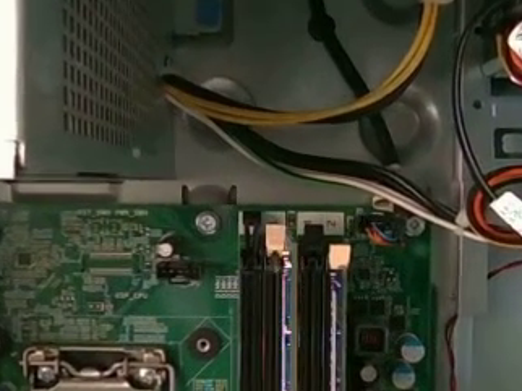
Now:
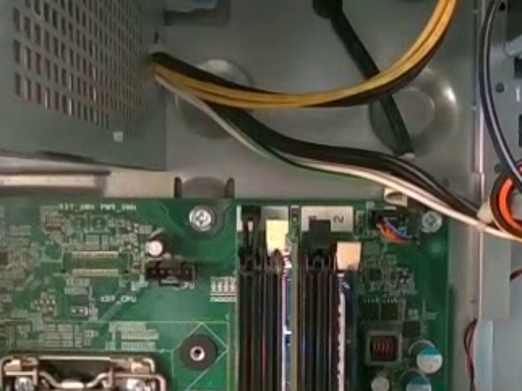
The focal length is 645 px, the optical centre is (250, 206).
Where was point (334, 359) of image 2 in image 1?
[327, 350]
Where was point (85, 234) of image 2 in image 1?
[101, 237]
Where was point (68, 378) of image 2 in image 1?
[86, 368]
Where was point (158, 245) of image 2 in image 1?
[167, 247]
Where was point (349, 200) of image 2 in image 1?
[340, 206]
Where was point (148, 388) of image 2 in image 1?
[158, 376]
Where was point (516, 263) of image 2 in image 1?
[493, 264]
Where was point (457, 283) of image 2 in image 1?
[439, 281]
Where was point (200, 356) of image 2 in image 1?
[205, 347]
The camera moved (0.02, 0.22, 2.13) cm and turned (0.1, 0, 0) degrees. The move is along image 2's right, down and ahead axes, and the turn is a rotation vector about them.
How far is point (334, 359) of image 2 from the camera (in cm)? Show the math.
Match in image 1: (327, 350)
Lens distortion: small
Without the rotation = (327, 350) rotated by (-0.1, 0, 0) degrees = (327, 351)
Shift in y = 351 - 359 = -8 px, too small to triangulate
Depth ~ 19.0 cm
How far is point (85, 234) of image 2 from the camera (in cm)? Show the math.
Match in image 1: (101, 237)
Lens distortion: small
Without the rotation = (101, 237) rotated by (-0.1, 0, 0) degrees = (101, 238)
Shift in x = 101 - 85 = 16 px
Pixels from centre = 101 - 250 = -149 px
Depth = (focal length * move right - pixels from centre * move ahead) / shift = (645 * 0.02 - (-149) * 2.13) / 16 = (12.9 - (-317.37)) / 16 = 330.27 / 16 = 20.6 cm
